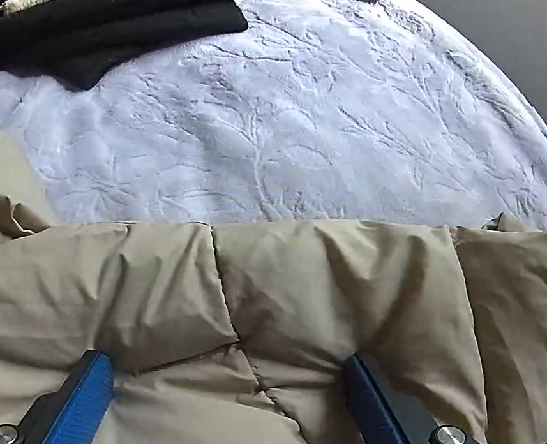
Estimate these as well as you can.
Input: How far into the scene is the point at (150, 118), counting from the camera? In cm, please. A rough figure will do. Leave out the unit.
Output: 28
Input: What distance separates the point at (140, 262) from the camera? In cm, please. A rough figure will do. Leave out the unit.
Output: 12
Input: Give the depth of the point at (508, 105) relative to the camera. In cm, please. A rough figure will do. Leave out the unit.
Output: 34
